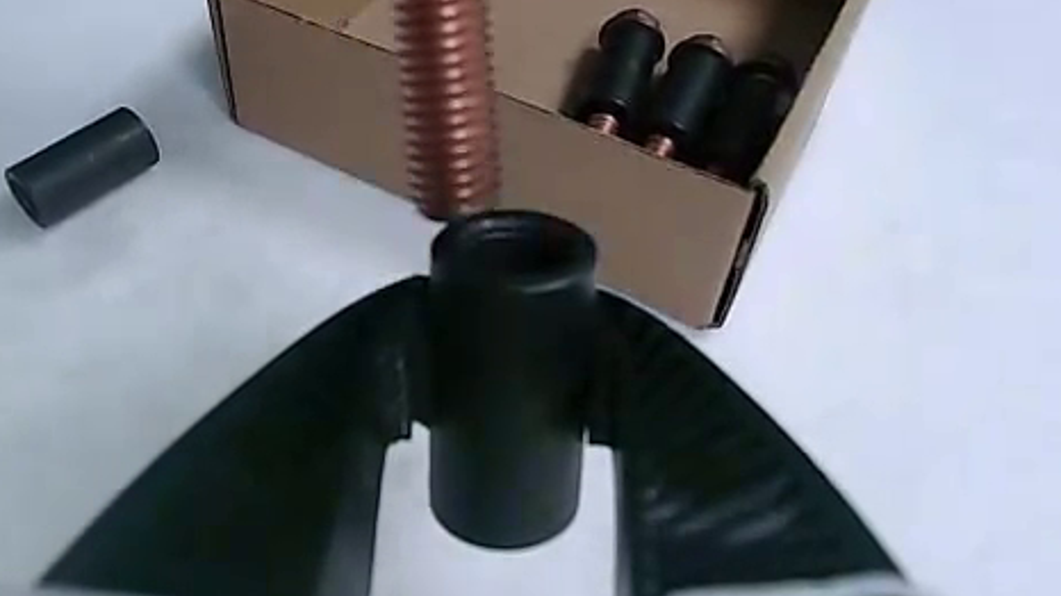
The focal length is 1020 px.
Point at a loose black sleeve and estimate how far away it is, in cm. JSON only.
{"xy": [83, 164], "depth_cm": 26.7}
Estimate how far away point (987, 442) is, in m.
0.243
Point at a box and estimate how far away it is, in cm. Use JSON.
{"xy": [579, 194], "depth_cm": 25.5}
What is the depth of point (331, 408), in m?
0.107
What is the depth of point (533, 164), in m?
0.255
